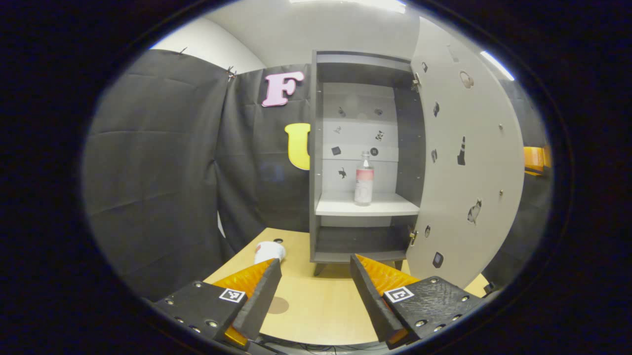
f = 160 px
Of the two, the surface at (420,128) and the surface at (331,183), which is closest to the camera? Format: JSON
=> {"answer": "surface at (420,128)"}
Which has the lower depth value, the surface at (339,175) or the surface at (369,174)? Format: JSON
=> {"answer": "surface at (369,174)"}
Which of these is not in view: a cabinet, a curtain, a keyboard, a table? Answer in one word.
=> Keyboard
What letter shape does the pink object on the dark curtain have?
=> A capital F
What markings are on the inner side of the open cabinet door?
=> Scattered small, mostly dark pictures or stickers
